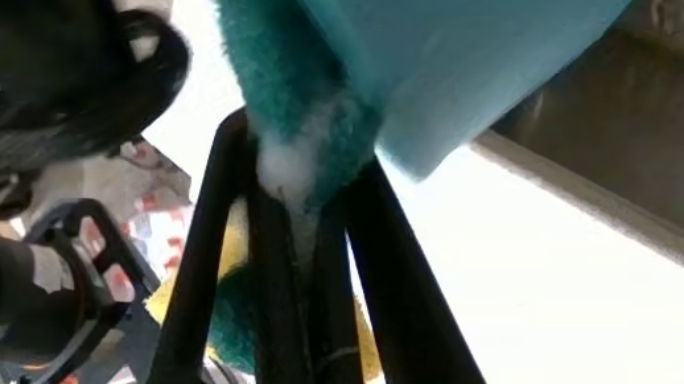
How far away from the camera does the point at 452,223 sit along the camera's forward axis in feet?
1.141

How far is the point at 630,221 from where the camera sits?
0.300m

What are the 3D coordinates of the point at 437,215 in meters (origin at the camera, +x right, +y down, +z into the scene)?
(0.036, 0.009, 0.351)

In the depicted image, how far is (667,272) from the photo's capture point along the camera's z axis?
0.288m

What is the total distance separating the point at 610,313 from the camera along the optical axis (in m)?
0.305

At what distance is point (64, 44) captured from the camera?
169 millimetres

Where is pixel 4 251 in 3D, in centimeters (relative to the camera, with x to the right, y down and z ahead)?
(-22.3, 4.0, 53.8)

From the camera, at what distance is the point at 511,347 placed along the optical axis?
33.6 centimetres

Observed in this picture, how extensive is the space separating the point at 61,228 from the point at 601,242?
437 mm

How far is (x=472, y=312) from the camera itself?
0.347 m

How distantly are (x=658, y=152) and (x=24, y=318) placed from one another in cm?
38.8

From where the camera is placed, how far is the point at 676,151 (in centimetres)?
46.2

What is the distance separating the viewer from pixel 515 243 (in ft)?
1.074

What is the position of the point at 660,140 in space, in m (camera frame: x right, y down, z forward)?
(0.160, -0.027, 0.467)

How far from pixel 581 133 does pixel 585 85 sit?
0.097 feet
